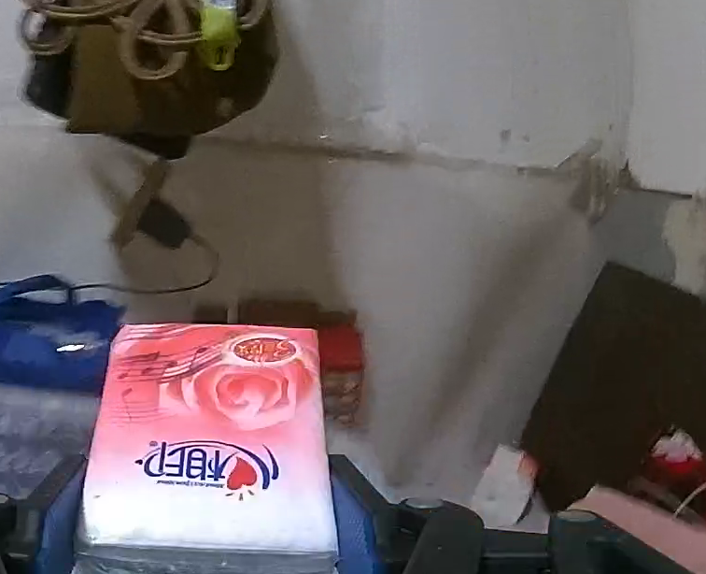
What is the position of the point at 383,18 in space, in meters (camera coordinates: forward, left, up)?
(1.001, -0.058, 0.402)

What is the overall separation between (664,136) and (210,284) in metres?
0.838

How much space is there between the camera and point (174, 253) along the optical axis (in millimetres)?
956

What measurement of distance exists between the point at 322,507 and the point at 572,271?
121.2cm

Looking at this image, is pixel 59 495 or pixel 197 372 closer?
pixel 59 495

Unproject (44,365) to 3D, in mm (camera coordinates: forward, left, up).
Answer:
(775, 368, -94)

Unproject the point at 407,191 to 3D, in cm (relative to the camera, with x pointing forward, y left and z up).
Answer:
(108.3, -8.7, 14.8)

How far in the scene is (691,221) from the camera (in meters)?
1.098

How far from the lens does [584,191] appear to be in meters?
1.223

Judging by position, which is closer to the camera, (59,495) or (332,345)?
(59,495)

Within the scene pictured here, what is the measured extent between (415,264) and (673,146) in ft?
1.722

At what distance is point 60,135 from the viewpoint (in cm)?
85.3

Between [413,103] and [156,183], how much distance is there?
419 millimetres

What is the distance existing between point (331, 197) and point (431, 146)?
188mm

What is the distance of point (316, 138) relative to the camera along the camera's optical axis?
1.006 m

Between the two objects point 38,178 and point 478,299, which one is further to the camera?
point 478,299

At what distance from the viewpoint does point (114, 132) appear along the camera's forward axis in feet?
2.289

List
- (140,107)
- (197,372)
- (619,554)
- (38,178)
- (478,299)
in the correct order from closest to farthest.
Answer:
(619,554)
(197,372)
(140,107)
(38,178)
(478,299)

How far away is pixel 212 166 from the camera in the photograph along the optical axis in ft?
3.124

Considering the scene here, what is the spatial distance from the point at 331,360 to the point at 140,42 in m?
0.566

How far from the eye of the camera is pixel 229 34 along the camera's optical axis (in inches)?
25.43

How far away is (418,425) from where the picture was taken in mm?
1212

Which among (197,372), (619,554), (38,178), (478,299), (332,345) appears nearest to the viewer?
(619,554)
